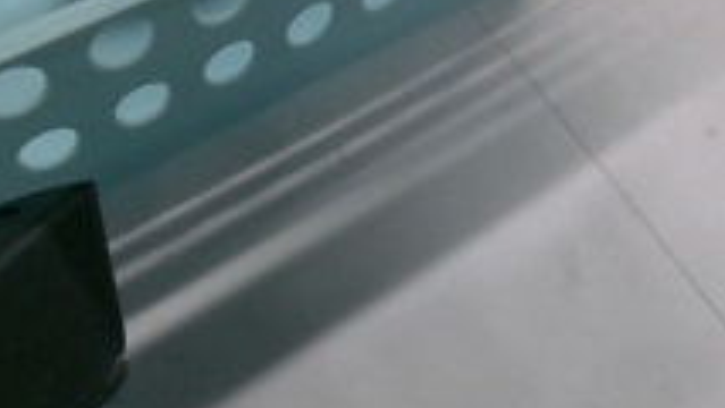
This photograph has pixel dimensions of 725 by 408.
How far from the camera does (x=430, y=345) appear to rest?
4.97 inches

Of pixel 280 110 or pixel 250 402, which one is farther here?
pixel 280 110

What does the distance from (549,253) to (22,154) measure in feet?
0.290

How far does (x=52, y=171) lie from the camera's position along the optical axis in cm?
11.7

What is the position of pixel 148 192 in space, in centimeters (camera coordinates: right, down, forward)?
(-3.8, -0.2, 13.5)

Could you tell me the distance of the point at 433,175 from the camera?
141 mm

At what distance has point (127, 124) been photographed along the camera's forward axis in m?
0.119

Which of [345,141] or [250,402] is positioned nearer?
[250,402]

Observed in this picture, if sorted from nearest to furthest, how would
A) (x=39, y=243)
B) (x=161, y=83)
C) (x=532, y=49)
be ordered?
1. (x=39, y=243)
2. (x=161, y=83)
3. (x=532, y=49)

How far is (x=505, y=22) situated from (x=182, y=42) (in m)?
0.076

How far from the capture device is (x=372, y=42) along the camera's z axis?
0.146 meters

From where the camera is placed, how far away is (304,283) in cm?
13.0

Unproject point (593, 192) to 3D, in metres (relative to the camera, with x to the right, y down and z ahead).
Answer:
(0.045, -0.002, 0.142)

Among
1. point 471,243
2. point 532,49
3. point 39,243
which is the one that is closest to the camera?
point 39,243

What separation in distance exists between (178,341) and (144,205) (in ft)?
0.085

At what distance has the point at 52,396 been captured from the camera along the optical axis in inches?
2.98

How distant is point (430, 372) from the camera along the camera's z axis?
12.4 centimetres

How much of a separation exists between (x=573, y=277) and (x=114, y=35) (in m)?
0.086

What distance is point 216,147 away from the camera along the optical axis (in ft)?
0.460

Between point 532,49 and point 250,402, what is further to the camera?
point 532,49

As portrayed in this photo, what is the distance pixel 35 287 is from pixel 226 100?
64 mm

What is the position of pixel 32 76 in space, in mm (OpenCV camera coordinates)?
(-41, -15, 96)

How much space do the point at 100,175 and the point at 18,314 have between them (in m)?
0.059
